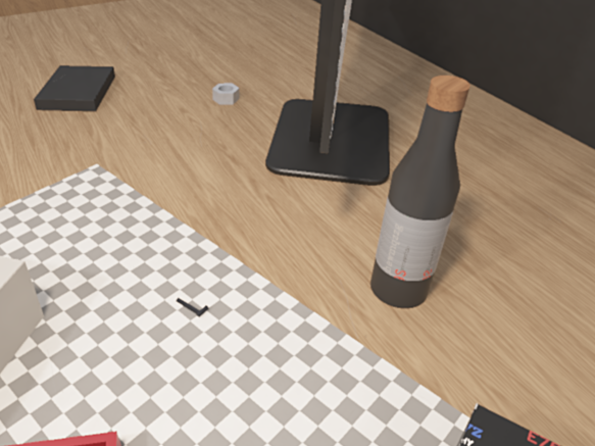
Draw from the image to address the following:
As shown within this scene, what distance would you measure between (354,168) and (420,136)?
0.911 feet

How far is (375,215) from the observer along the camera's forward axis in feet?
2.228

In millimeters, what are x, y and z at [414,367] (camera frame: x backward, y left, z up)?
(-506, -106, -132)

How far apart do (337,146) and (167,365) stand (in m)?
0.421

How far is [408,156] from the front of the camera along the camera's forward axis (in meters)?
0.479

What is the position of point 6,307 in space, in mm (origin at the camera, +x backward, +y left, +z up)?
(-455, 254, -74)

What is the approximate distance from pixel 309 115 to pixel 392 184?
1.264ft

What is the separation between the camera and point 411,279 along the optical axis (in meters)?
0.535

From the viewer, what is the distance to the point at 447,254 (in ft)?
2.071

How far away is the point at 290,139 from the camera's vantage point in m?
0.793

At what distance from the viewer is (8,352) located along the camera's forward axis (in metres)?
0.470

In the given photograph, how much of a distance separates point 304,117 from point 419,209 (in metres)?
0.405

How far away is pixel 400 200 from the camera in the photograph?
490 millimetres

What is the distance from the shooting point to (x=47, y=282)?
0.553 metres

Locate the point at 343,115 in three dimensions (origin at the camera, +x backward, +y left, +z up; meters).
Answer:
(-0.858, -0.072, 0.169)

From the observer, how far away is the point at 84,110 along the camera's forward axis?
845 millimetres
